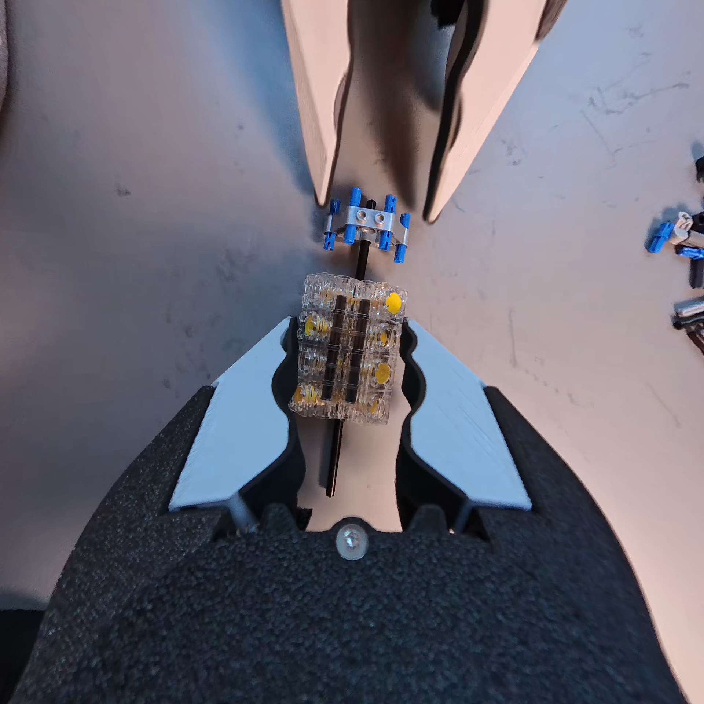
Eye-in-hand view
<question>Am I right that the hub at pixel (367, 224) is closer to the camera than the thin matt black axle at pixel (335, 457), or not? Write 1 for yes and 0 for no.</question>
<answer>1</answer>
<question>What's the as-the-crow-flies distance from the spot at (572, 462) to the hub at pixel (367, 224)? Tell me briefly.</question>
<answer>They're about 6.5 in apart.</answer>
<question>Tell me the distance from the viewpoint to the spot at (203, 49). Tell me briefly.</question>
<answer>5.9 in from the camera.</answer>
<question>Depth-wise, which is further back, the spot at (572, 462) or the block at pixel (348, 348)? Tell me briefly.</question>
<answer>The more distant is the spot at (572, 462).</answer>
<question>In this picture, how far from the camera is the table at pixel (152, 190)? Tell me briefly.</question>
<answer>It's about 5.9 in away.</answer>
